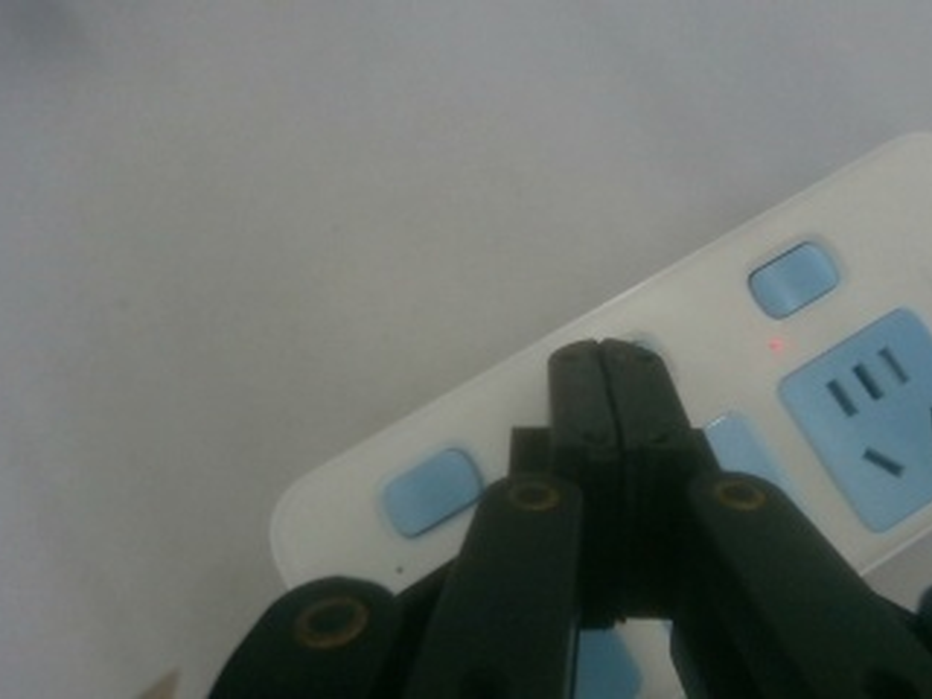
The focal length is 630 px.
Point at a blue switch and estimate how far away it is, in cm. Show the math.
Pixel: (799, 275)
Edge pixels: (779, 256), (807, 303)
Size in pixels = √((807 − 779)² + (303 − 256)²) = 55 px
Physical size ≈ 1.1 cm
Distance from the camera = focal length × physical size ÷ size in pixels = 630 × 1.1 ÷ 55 = 12.6 cm
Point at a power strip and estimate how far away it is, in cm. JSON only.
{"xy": [886, 345], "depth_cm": 12.6}
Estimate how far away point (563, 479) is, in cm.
7.6
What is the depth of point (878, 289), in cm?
12.9
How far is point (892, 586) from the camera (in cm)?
14.5
